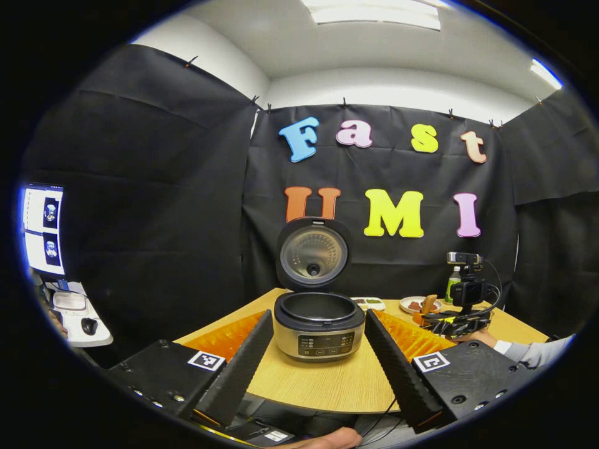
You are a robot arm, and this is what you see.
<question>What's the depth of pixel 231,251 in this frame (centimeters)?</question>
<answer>Roughly 102.9 cm from the viewpoint.</answer>
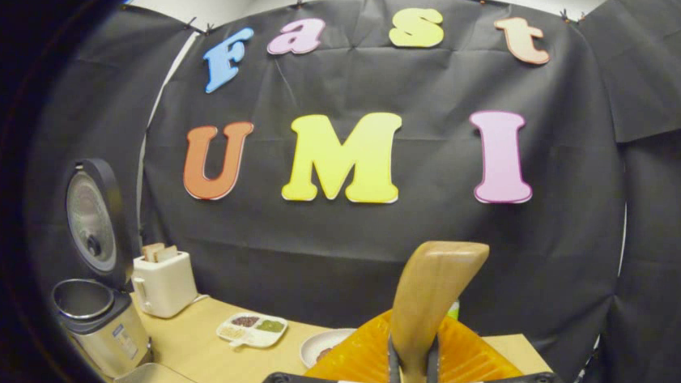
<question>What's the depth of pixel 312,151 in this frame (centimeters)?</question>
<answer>Roughly 79.4 cm from the viewpoint.</answer>
